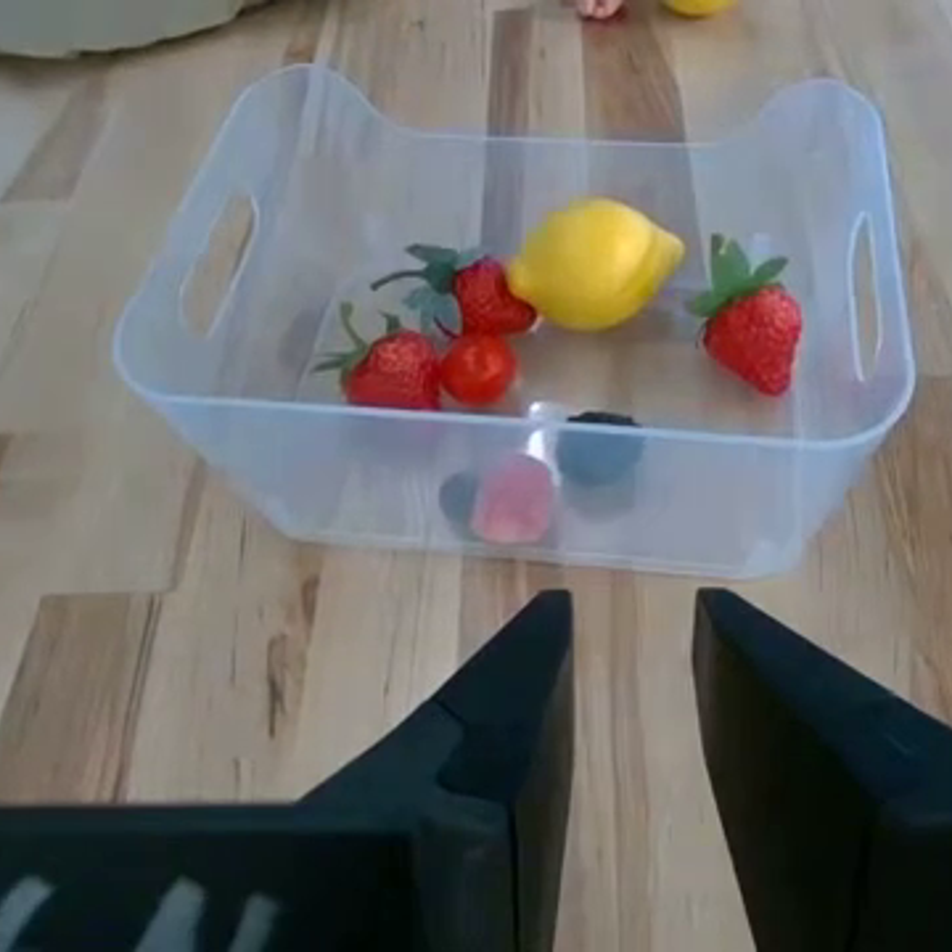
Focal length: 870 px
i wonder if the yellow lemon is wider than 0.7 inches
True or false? True.
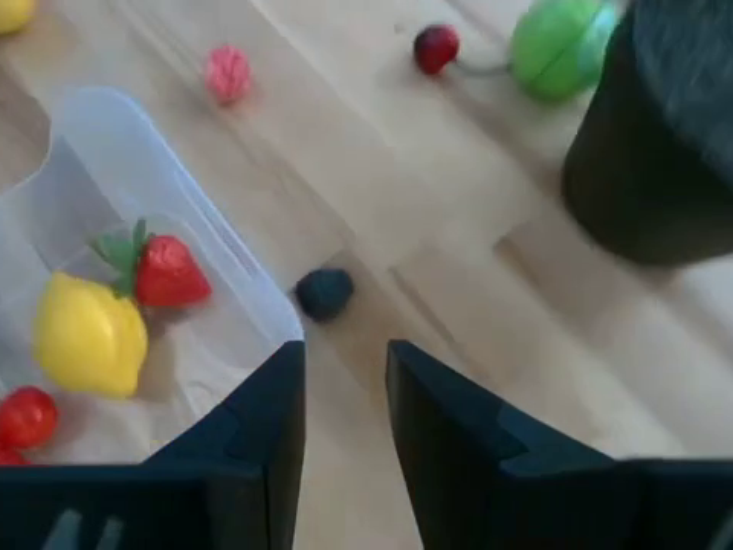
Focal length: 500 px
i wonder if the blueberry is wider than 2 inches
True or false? False.
